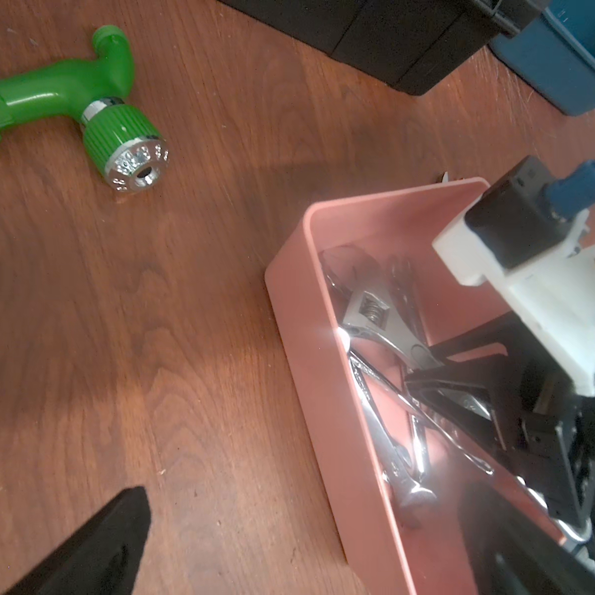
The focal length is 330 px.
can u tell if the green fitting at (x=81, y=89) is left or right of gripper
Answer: left
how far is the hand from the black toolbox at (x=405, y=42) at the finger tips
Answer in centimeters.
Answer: 31.1 cm
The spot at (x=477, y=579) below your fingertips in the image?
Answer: yes
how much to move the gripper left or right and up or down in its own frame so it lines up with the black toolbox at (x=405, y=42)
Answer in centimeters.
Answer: right by 7.8 cm / up by 14.1 cm
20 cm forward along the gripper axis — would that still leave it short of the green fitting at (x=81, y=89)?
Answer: no
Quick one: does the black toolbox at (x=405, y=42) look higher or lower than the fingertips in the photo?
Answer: higher
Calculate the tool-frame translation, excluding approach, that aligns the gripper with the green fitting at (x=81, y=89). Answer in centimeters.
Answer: left by 12.0 cm / up by 10.2 cm
